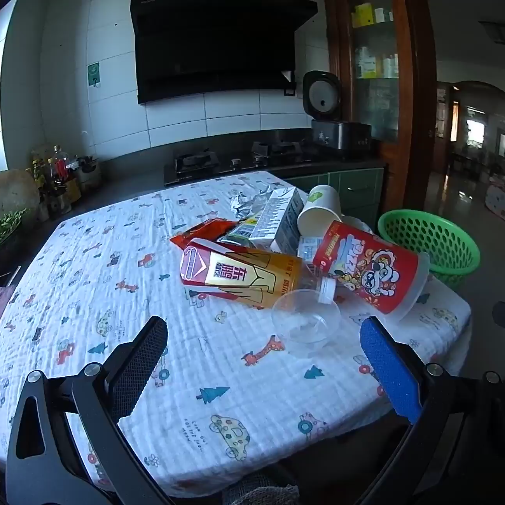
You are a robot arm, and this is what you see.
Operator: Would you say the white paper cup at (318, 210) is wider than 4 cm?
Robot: Yes.
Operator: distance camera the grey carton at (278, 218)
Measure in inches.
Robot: 12.8 in.
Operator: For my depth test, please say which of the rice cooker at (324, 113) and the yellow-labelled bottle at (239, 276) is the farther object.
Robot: The rice cooker.
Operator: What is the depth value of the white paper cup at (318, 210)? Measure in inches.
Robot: 12.7 in.
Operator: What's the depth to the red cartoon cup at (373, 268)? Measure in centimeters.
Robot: 22.1 cm.
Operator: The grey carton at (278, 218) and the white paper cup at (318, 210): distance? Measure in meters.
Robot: 0.058 m.
